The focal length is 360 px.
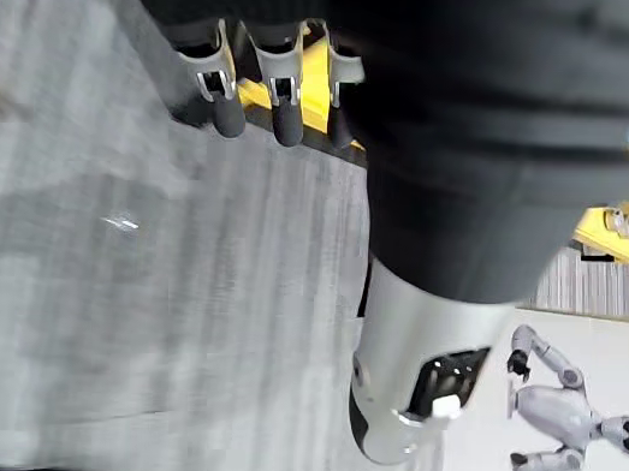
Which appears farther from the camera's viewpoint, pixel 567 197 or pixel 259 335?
pixel 259 335

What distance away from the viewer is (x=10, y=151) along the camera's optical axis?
508mm

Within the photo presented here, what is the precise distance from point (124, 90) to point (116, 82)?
0.052 ft

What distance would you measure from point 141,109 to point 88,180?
14.4 centimetres

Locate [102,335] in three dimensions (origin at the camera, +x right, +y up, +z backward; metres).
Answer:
(-0.330, -0.156, -0.581)

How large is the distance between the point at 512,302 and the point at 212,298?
0.665 meters

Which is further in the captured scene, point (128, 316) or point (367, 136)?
point (128, 316)

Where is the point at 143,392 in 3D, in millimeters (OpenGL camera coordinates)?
(-285, -261, -620)

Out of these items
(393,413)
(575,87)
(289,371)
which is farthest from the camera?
(289,371)

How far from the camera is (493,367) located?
0.994m

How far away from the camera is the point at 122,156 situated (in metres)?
0.588

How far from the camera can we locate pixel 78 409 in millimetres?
563

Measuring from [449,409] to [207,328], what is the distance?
2.152 ft

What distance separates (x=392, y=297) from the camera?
70 millimetres

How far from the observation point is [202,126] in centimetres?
67.1

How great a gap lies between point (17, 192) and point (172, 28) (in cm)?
56.4

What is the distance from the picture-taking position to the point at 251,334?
0.735m

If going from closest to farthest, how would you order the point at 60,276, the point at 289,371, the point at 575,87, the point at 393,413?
the point at 575,87
the point at 393,413
the point at 60,276
the point at 289,371

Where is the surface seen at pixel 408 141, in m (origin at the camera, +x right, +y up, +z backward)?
(0.014, 0.015, -0.054)

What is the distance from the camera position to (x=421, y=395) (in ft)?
0.249

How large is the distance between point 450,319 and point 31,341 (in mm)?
638

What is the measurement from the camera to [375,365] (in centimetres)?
7.8
